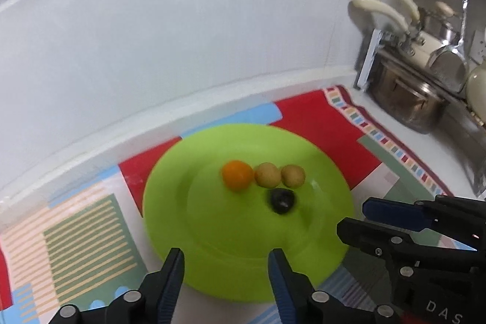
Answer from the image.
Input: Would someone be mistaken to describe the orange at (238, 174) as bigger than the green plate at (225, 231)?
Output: yes
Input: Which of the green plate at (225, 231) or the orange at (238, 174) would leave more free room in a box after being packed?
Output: the orange
